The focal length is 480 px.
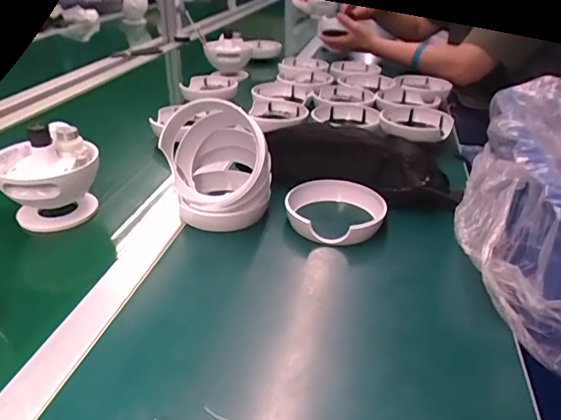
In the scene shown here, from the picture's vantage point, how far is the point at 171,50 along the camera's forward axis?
65.26 inches

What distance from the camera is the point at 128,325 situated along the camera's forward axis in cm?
42.4

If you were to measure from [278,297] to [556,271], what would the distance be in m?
0.235

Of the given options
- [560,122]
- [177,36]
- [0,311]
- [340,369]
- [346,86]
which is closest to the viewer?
[340,369]

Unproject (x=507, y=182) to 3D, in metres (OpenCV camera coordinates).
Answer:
(0.240, -0.029, 0.508)

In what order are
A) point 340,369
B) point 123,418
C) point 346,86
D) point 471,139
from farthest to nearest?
point 471,139
point 346,86
point 340,369
point 123,418

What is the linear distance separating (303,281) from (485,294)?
16.6 centimetres

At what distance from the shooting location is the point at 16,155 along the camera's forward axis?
0.573 metres

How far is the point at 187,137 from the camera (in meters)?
0.589

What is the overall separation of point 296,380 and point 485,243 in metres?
0.221

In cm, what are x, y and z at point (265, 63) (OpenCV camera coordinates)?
(-4.1, -40.7, 132.2)

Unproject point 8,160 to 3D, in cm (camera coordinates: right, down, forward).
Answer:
(-33.0, -5.9, 57.0)

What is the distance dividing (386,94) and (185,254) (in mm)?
631

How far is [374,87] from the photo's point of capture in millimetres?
1034

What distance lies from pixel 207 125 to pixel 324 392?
34.3cm

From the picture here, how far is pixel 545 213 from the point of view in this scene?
412mm

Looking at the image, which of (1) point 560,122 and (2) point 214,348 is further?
(1) point 560,122

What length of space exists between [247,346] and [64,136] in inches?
14.11

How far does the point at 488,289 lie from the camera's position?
43.5 cm

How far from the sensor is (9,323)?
0.562m

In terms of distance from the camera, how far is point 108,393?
355mm

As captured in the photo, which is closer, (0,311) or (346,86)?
(0,311)

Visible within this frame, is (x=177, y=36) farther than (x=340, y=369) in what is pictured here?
Yes
